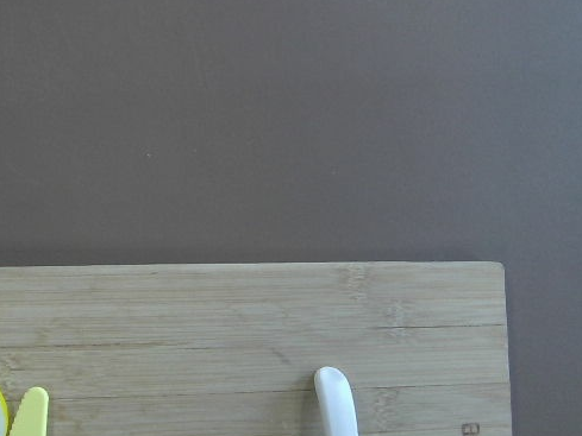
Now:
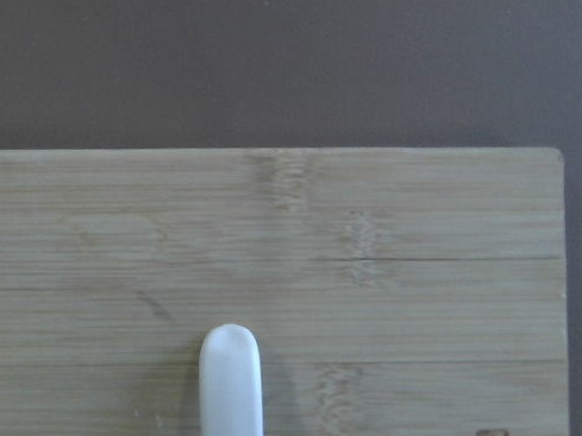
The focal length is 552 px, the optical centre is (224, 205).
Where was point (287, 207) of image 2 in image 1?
[355, 297]
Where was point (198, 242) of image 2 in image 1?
[305, 319]
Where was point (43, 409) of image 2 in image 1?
[217, 420]
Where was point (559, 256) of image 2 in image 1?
[503, 323]
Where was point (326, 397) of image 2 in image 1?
[379, 407]
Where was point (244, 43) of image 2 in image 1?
[321, 195]
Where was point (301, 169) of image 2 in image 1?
[363, 275]
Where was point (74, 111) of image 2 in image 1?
[221, 236]
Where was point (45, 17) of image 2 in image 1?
[203, 178]
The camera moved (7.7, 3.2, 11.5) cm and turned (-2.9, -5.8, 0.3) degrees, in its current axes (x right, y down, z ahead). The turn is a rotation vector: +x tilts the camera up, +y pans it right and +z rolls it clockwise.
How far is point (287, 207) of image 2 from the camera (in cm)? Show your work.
Match in image 1: (355, 297)
Lens distortion: small
Corrected for the turn = (355, 297) rotated by (2.9, 5.8, -0.3) degrees = (415, 270)
Shift in x = 415 − 287 = 128 px
Pixels from centre = 415 − 224 = 191 px
Depth = (focal length × move right − pixels from centre × move ahead) / shift = (552 × 7.7 − 191 × 11.5) / 128 = (4250.4 − 2196.5) / 128 = 2053.9 / 128 = 16.0 cm
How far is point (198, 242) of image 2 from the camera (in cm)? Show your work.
Match in image 1: (305, 319)
Lens distortion: small
Corrected for the turn = (305, 319) rotated by (2.9, 5.8, -0.3) degrees = (363, 292)
Shift in x = 363 − 198 = 165 px
Pixels from centre = 363 − 224 = 139 px
Depth = (focal length × move right − pixels from centre × move ahead) / shift = (552 × 7.7 − 139 × 11.5) / 165 = (4250.4 − 1598.5) / 165 = 2651.9 / 165 = 16.1 cm
